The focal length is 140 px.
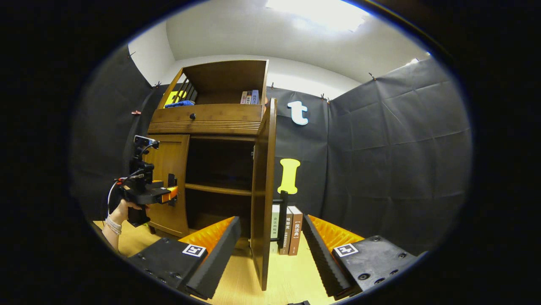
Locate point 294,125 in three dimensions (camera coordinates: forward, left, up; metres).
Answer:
(1.136, -0.200, 0.295)

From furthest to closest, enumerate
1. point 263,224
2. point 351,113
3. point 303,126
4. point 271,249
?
point 303,126 → point 351,113 → point 271,249 → point 263,224

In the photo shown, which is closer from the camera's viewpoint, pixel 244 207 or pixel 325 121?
pixel 244 207

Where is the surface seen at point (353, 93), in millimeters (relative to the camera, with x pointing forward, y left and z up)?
(915, -718, 615)

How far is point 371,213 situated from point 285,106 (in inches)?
47.07

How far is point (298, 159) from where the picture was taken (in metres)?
1.097

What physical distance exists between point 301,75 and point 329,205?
1865mm

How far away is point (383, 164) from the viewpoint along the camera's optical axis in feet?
2.059

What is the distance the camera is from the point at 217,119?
0.484 meters

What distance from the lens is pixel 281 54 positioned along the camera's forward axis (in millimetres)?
1633

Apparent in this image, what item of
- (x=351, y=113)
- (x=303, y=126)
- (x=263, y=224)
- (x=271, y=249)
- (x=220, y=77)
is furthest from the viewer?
(x=303, y=126)

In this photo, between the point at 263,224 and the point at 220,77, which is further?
the point at 220,77

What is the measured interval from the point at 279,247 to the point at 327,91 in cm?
179.1

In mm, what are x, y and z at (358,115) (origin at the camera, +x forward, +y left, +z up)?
(864, -683, 358)

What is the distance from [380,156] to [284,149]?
0.727 metres

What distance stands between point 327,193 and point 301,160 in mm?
403

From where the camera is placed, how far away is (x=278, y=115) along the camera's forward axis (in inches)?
44.31

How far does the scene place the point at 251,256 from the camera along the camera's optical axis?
1.433 ft

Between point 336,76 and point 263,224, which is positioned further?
point 336,76

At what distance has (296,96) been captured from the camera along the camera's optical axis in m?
1.226

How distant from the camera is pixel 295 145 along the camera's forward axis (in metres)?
1.107

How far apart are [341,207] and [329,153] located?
21.15 inches

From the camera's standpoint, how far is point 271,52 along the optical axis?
5.246 feet
